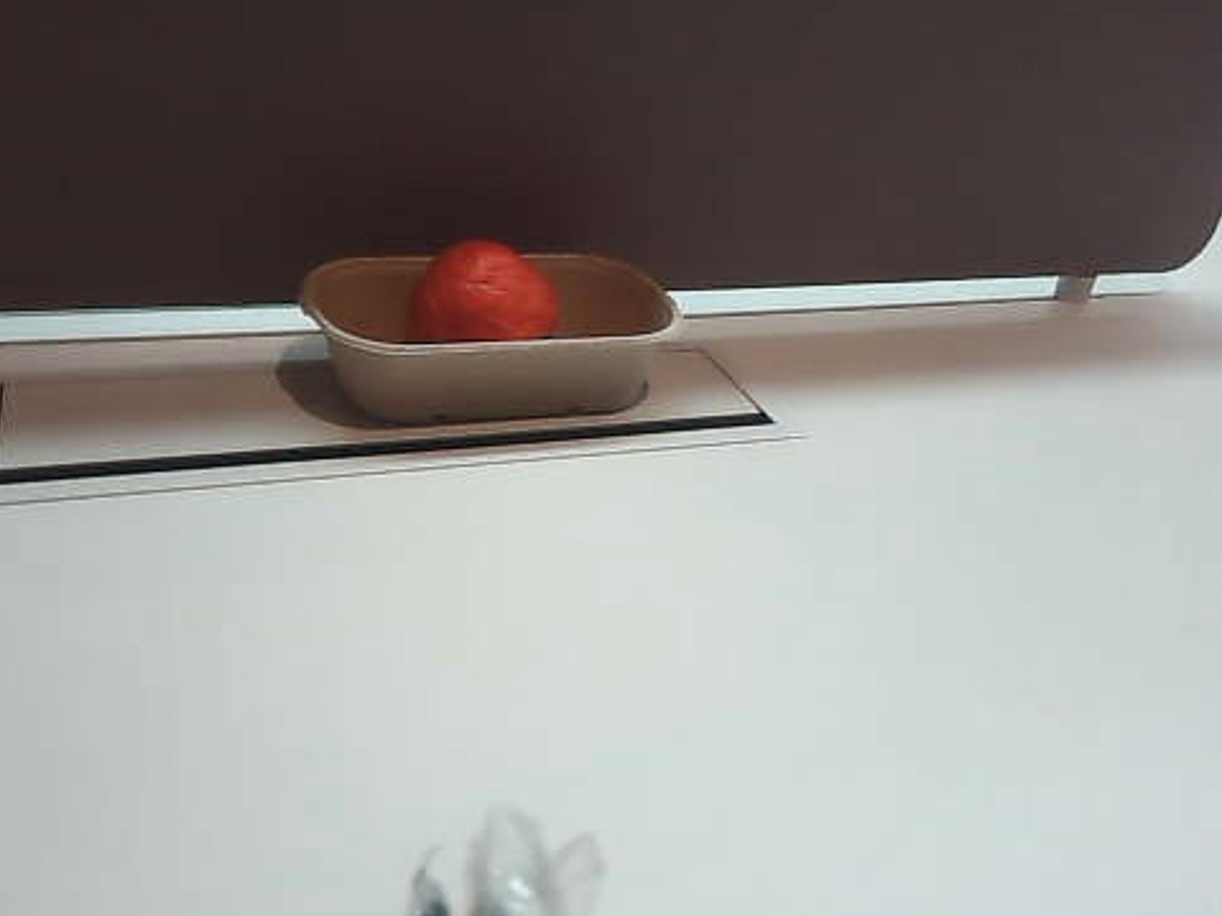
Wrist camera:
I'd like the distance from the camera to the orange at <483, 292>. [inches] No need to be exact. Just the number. 22
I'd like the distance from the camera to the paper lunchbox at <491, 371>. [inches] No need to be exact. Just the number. 22
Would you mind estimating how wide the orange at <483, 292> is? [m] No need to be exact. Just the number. 0.07
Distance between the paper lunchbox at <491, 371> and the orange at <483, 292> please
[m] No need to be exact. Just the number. 0.04
